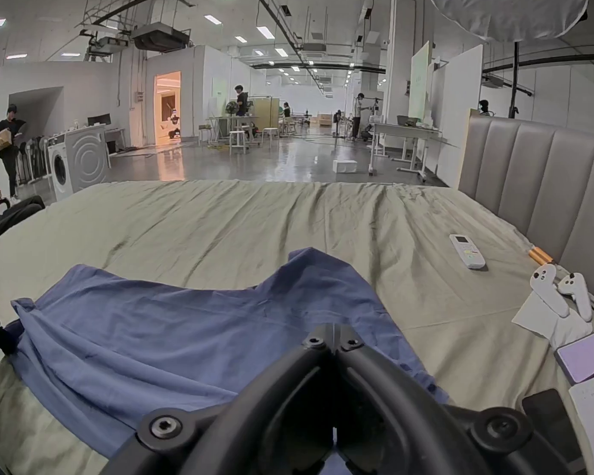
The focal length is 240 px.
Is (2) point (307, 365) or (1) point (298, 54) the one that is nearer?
(2) point (307, 365)

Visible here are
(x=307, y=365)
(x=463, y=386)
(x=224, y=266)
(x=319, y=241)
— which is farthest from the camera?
(x=319, y=241)

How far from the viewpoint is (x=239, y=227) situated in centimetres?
60.9

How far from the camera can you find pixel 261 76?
6457 mm

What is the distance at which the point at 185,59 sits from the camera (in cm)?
547.4

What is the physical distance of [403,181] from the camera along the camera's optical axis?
2943 mm

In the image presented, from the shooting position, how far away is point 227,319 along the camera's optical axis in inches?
13.46

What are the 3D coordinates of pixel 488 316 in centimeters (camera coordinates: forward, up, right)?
(30.1, -13.8, 30.5)

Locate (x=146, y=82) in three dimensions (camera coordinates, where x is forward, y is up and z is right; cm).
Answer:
(574.1, 460.0, -489.8)

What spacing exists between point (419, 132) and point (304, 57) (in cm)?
567.9

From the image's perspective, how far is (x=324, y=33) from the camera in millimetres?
5866

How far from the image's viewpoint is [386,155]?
4635 mm

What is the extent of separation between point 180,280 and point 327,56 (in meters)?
8.178

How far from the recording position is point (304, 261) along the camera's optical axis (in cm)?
40.3

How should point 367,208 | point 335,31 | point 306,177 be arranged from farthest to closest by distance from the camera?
point 335,31 → point 306,177 → point 367,208

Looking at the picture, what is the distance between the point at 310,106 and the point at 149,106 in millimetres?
5067

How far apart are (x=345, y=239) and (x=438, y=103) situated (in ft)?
12.054

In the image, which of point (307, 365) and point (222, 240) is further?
point (222, 240)

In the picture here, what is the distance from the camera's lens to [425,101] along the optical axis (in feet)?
9.674

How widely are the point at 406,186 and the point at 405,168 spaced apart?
3.111m

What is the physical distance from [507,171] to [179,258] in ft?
3.161

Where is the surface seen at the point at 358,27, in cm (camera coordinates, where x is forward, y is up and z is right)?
(535.7, 630.2, 160.0)

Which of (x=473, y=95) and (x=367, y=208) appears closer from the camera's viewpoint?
(x=367, y=208)
